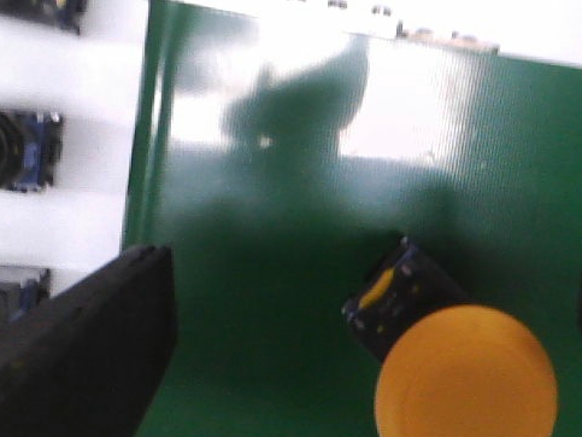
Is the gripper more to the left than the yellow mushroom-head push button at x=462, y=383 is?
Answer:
yes
